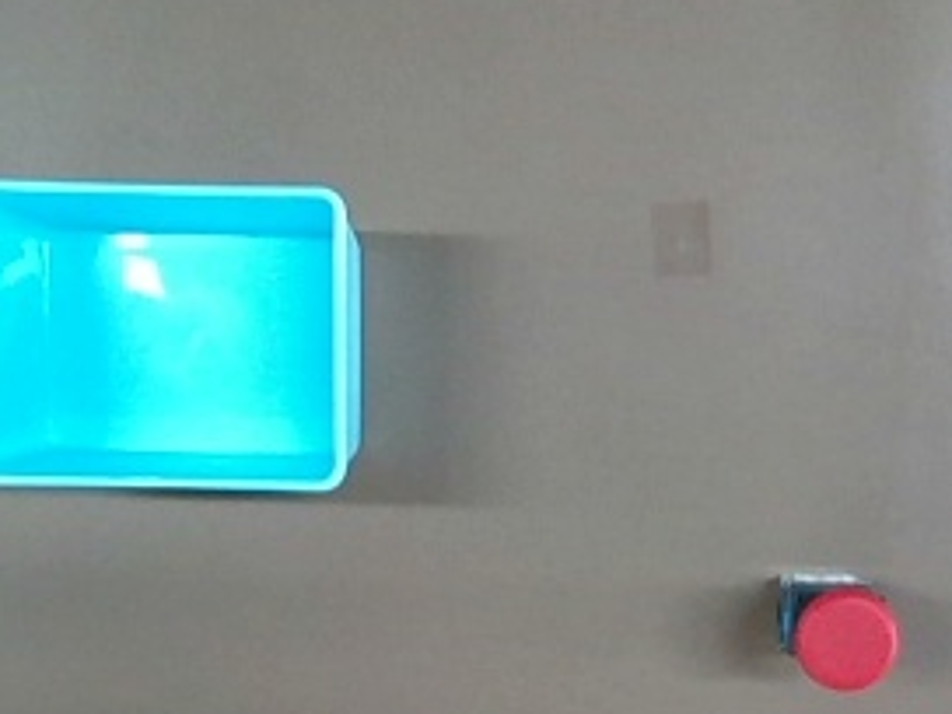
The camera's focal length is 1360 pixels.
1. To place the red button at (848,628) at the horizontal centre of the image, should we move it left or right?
left
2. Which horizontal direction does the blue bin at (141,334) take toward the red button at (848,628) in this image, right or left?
right
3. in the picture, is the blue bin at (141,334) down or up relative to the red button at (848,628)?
up
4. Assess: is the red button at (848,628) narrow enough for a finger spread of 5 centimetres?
yes
